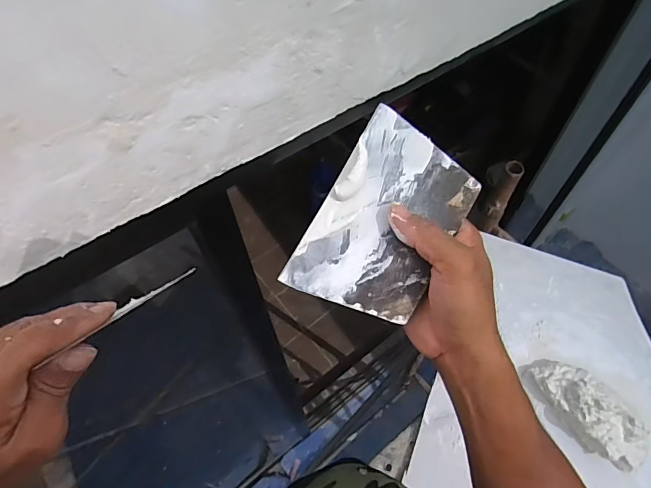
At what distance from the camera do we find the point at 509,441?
0.293 m

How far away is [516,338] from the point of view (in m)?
0.743

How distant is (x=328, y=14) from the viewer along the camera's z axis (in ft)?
1.339

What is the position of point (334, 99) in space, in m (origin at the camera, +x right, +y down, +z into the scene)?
(0.012, -0.171, 0.504)

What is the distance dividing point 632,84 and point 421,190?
215.7 cm

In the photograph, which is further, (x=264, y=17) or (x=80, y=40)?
(x=264, y=17)

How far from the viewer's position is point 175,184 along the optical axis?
0.446 meters

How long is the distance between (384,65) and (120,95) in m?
0.299

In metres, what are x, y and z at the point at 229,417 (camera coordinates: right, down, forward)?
(-0.515, 0.946, 2.371)

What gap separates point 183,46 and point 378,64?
0.240 metres

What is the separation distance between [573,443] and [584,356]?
0.149m

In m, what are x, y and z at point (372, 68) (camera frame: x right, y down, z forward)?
(0.057, -0.209, 0.501)

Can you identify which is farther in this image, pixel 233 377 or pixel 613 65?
pixel 233 377

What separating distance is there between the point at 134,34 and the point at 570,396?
723 millimetres

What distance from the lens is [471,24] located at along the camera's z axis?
1.892ft

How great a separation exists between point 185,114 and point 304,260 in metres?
0.188

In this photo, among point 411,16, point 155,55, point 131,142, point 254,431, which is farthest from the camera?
point 254,431

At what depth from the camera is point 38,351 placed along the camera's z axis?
248mm

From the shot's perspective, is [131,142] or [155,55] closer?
[155,55]

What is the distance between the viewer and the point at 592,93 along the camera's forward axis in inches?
80.73

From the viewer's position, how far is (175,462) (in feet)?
7.408

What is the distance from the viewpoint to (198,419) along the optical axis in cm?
230.5

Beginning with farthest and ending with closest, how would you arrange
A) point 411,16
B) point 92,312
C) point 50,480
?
point 50,480 → point 411,16 → point 92,312
